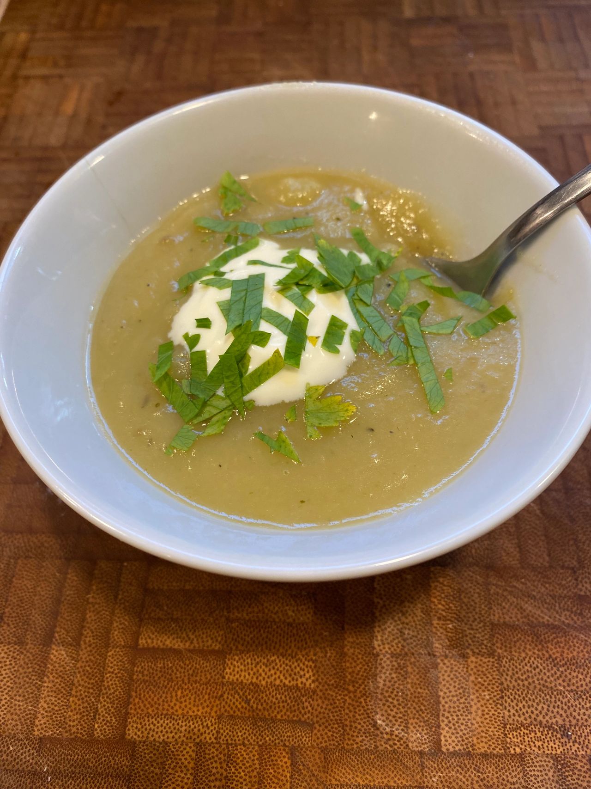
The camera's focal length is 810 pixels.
i need the depth for the creamy potato leek soup at (298, 352)
Report lengths in inches.
Answer:
8.3 inches
Less than 13 inches between the lens and the dollop of sour cream? Return a boolean.
Answer:
true
Tell me how far into the scene the point at (422, 609) sits, measured from the camera. Report lengths in inches.
Answer:
7.7 inches
what depth is the point at (497, 602) at
Report lengths in inches.
Answer:
7.7 inches
is the camera less than 12 inches away from the point at (334, 100)
Return a boolean.
Answer:
true
